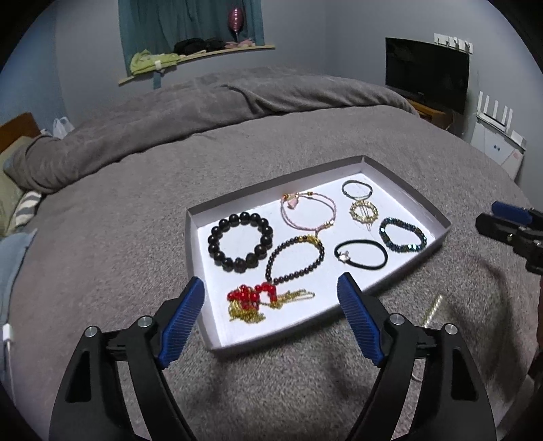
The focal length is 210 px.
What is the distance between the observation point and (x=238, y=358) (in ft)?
0.520

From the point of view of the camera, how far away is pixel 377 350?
0.060m

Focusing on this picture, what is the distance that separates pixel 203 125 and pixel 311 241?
53.1 centimetres

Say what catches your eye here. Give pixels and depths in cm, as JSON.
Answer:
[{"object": "white tray", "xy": [438, 217], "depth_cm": 20.8}]

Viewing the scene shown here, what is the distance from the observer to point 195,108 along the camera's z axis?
1.843ft

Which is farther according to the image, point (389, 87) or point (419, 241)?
point (389, 87)

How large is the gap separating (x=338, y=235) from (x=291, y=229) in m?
0.060

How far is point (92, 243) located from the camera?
27.8 cm

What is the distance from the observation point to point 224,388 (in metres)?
0.137

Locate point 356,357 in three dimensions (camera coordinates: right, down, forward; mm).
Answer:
(73, 115, 145)

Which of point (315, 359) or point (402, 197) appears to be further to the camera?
point (402, 197)

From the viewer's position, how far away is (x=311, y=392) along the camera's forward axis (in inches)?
5.04

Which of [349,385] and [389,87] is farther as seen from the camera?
[389,87]

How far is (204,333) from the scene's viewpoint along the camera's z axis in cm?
14.9

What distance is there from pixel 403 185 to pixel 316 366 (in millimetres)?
260

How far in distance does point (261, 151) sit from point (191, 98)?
408 millimetres

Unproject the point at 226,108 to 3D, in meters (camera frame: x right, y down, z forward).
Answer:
(-0.141, -0.368, 0.578)

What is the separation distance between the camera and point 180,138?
56.6 cm
